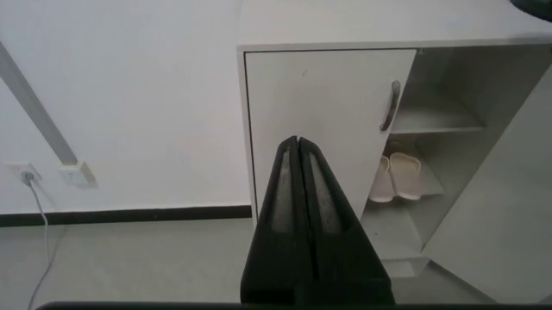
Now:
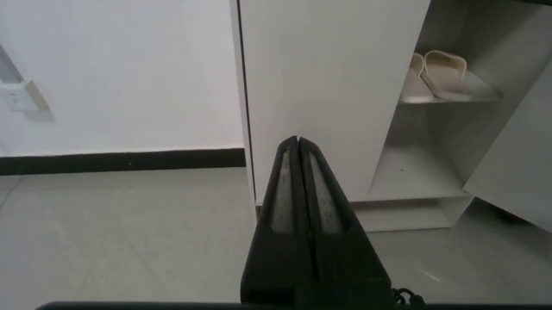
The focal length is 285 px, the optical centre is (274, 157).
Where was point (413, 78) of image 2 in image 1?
[381, 177]
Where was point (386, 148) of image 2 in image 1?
[366, 210]
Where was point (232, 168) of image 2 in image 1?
[241, 219]
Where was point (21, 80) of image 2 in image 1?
[76, 162]
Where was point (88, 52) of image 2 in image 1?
[130, 143]
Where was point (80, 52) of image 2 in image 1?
[124, 144]
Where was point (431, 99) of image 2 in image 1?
[392, 198]
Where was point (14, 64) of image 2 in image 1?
[72, 152]
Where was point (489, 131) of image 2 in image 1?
[438, 214]
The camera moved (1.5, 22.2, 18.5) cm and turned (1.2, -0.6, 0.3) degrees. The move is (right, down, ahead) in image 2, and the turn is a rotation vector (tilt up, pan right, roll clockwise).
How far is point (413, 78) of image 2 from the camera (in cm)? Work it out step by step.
In image 1: (381, 177)
Lens distortion: small
With the camera's turn undone = (381, 177) rotated by (-1.2, 0.6, -0.3) degrees = (385, 183)
Disparity in y = 183 - 78 = 105 px
Pixels from centre = 183 - 157 = 26 px
Depth = (focal length · move down - pixels from centre · move ahead) / disparity = (285 · 22.2 - 26 · 18.5) / 105 = (6327 - 481) / 105 = 5846 / 105 = 55.7 cm
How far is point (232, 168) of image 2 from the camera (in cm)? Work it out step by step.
In image 1: (241, 219)
Lens distortion: small
With the camera's turn undone = (241, 219) rotated by (-1.2, 0.6, -0.3) degrees = (244, 225)
Disparity in y = 225 - 168 = 57 px
Pixels from centre = 225 - 157 = 68 px
Depth = (focal length · move down - pixels from centre · move ahead) / disparity = (285 · 22.2 - 68 · 18.5) / 57 = (6327 - 1258) / 57 = 5069 / 57 = 88.9 cm
